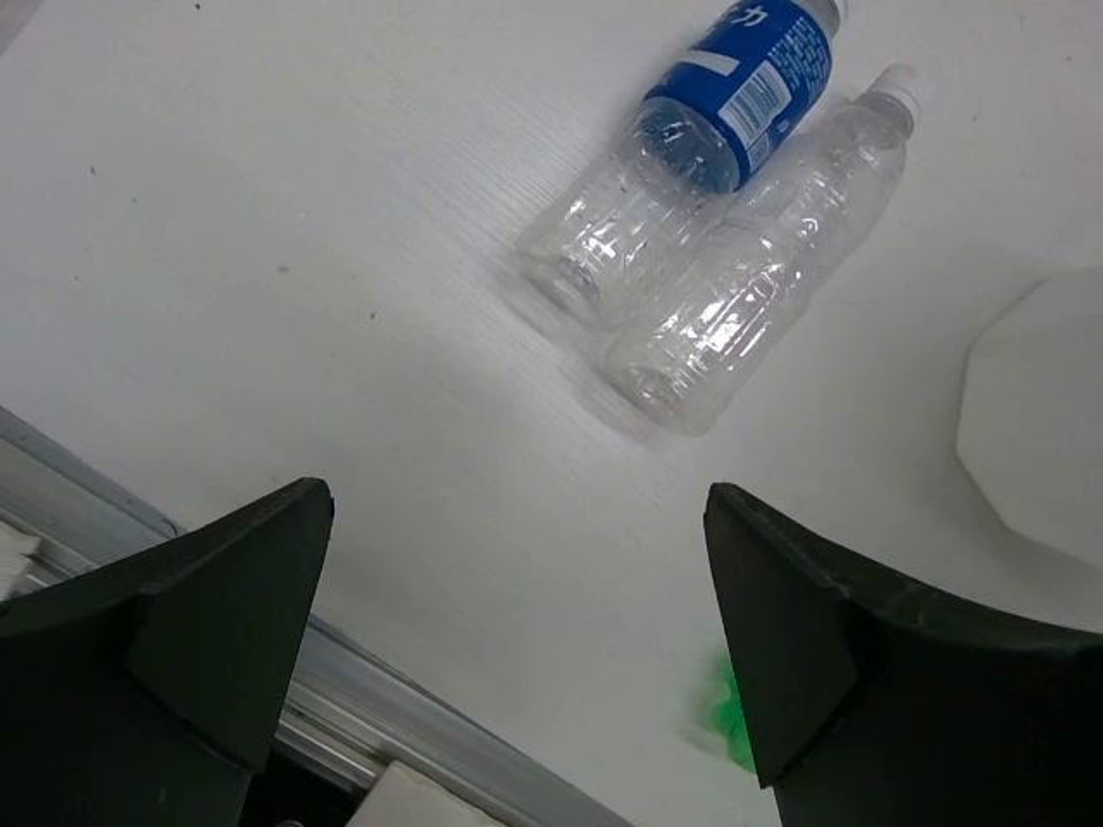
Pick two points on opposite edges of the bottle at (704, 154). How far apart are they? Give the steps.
Physical size ≈ 6.0 cm
Edges: (645, 101), (740, 186)
Size in pixels = √((740 - 645)² + (186 - 101)²) = 127 px
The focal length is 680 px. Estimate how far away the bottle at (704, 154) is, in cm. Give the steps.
Distance from the camera = focal length · physical size / size in pixels = 680 · 6.0 / 127 = 32.1 cm
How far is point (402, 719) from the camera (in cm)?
36.1
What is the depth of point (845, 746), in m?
0.080
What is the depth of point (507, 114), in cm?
33.9
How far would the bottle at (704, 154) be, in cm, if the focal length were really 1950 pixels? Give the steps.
Distance from the camera = focal length · physical size / size in pixels = 1950 · 6.0 / 127 = 92.1 cm
